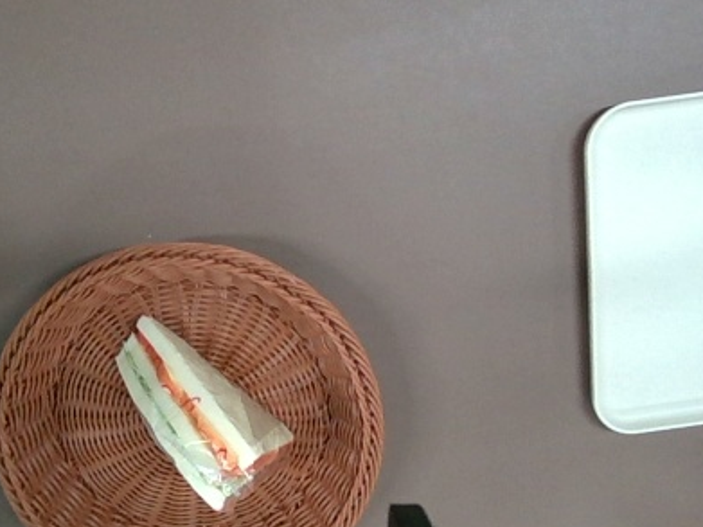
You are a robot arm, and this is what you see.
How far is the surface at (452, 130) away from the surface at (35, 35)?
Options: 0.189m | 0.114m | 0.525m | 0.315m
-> 0.315m
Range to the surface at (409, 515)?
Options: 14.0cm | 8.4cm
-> 14.0cm
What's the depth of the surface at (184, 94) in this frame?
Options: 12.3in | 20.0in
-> 20.0in
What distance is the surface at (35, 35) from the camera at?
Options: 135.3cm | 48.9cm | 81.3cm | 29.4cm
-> 48.9cm
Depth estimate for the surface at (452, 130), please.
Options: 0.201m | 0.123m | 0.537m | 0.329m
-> 0.537m
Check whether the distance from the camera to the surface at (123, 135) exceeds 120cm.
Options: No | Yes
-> No
